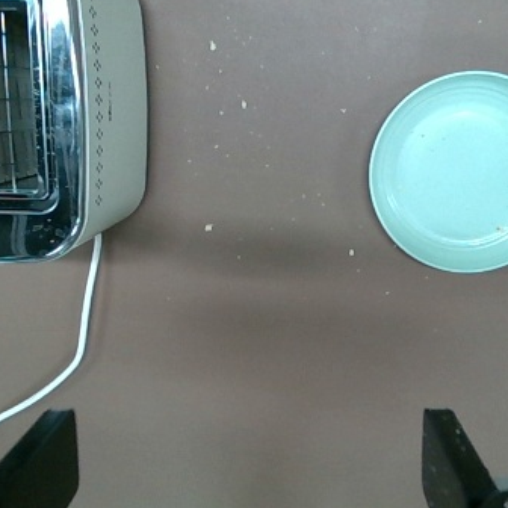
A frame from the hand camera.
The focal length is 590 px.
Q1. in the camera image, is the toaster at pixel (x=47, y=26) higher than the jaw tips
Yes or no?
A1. Yes.

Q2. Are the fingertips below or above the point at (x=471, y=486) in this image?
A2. The fingertips appear above the point at (x=471, y=486) in the image.

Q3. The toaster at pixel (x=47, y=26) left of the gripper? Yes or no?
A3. yes

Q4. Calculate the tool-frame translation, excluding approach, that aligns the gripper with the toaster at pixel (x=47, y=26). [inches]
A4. The gripper should go 6.3 inches to the left and 6.4 inches up.

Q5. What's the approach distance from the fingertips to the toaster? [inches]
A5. Something like 10.2 inches.

